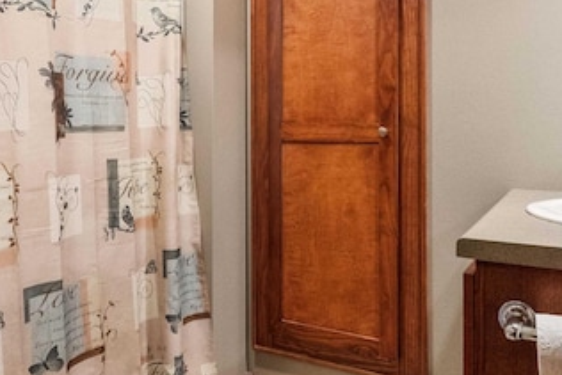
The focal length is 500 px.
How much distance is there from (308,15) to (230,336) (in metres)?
1.28

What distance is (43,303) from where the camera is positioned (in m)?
1.50

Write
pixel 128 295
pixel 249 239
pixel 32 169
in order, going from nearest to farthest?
pixel 32 169 < pixel 128 295 < pixel 249 239

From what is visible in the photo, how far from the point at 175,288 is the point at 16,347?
51 cm

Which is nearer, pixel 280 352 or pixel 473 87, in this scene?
pixel 473 87

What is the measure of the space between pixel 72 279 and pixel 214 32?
0.97 metres

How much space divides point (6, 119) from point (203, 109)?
69 centimetres

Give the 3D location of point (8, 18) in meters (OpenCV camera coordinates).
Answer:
(-0.73, -0.46, 1.35)

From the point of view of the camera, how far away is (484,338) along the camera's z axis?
941mm

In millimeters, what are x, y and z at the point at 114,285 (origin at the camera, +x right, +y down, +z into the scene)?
(-534, 310, 1699)

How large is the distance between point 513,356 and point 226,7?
1529 mm

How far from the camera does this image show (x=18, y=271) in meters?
1.43

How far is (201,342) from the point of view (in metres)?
1.88

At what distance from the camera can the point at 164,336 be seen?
73.1 inches

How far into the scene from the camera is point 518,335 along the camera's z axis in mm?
872

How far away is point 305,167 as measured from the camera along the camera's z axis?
1912 millimetres

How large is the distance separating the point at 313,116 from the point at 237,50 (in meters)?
0.42

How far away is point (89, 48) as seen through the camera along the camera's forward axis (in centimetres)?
157

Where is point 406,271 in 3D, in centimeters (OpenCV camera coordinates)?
(44, 29, 176)

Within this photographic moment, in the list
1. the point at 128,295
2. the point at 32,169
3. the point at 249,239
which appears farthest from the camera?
the point at 249,239

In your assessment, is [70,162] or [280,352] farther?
[280,352]

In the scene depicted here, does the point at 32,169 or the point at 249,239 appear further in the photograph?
the point at 249,239

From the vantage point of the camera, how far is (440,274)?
1.74 m
